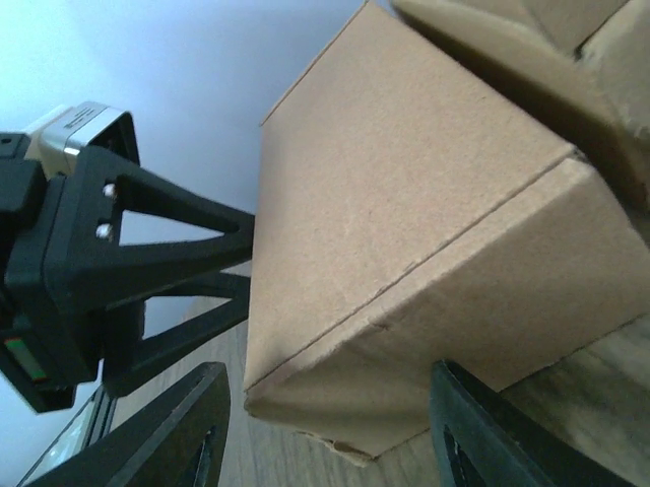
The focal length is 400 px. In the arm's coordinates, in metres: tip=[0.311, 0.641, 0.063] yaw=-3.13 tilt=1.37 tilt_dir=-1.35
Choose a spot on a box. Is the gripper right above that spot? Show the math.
Box: pixel (432, 227)
Spot straight below the gripper: (329, 386)
Offset right in the image ≈ 0.040 m
Offset up in the image ≈ 0.016 m
Image right, in the arm's axes = (cos(yaw), sin(yaw)) = (cos(-3.13), sin(-3.13)) = (-1.000, -0.012)
Image up, in the arm's axes = (-sin(yaw), cos(yaw)) = (0.012, -1.000)
Move = offset right × image right + offset up × image up = 0.040 × (-1.000, -0.012) + 0.016 × (0.012, -1.000) = (-0.040, -0.016) m
Target = tip + move = (0.311, 0.641) + (-0.040, -0.016) = (0.271, 0.625) m
Distance to move = √((-0.040)² + (-0.016)²) = 0.043 m
Lined up (within 0.02 m)? 0.043 ≥ 0.02, so no
